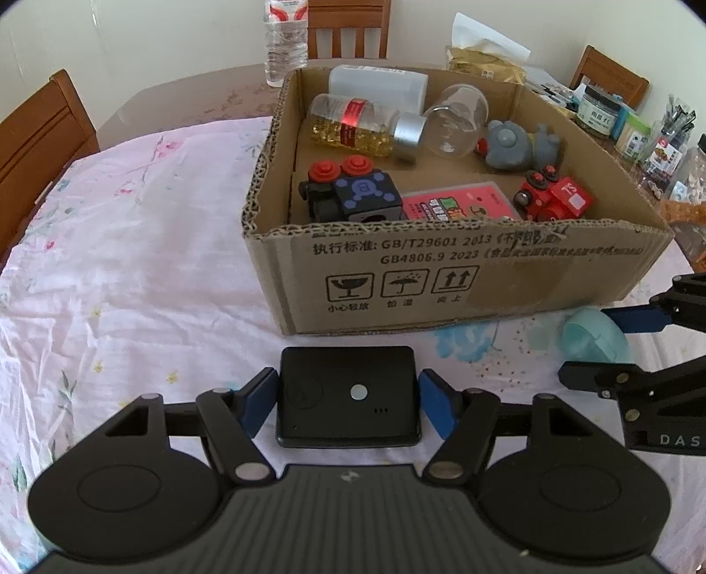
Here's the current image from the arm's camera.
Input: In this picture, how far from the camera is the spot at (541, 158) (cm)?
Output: Estimated at 23.0 cm.
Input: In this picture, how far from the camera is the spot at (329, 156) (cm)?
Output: Estimated at 25.4 cm.
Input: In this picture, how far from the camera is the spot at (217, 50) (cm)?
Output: Estimated at 88.1 cm.
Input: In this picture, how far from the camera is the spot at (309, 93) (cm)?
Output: Estimated at 27.6 cm.
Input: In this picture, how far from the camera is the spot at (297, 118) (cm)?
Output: Estimated at 27.0 cm.
